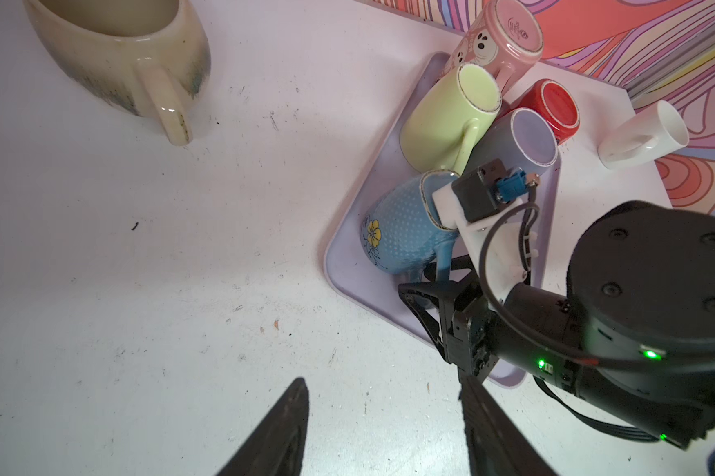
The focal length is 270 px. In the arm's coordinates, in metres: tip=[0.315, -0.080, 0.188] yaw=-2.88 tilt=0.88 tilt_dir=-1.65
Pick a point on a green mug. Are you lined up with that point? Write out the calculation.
Green mug: at (444, 120)
Spot straight below the gripper: (309, 364)
Offset right in the picture ≈ 0.106 m
Offset up in the picture ≈ 0.221 m
Picture right, in the arm's axes = (cos(yaw), sin(yaw)) = (cos(-2.88), sin(-2.88)) = (-0.966, -0.259)
Picture up, in the arm's axes = (-sin(yaw), cos(yaw)) = (0.259, -0.966)
Move = offset right × picture right + offset up × picture up = 0.106 × (-0.966, -0.259) + 0.221 × (0.259, -0.966) = (-0.045, -0.241) m
Target = tip + move = (0.315, -0.080) + (-0.045, -0.241) = (0.270, -0.321) m
Distance to move = √((-0.045)² + (-0.241)²) = 0.245 m
Lined up (within 0.02 m)? 0.245 ≥ 0.02, so no
